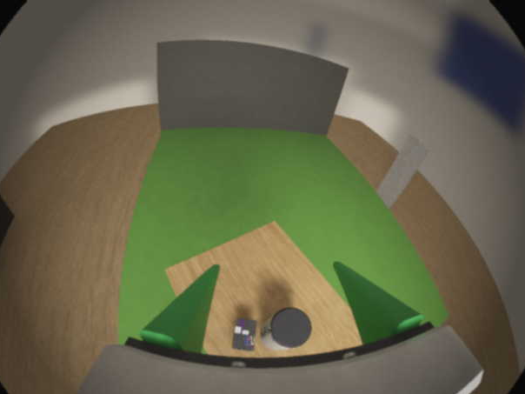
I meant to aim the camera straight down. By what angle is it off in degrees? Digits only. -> 48
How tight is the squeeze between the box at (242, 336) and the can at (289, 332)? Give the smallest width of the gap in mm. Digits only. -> 14
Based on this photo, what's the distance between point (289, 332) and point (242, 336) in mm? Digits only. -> 94
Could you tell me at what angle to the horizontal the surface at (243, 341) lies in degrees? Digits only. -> 0
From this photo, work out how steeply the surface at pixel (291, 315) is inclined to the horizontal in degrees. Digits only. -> 0
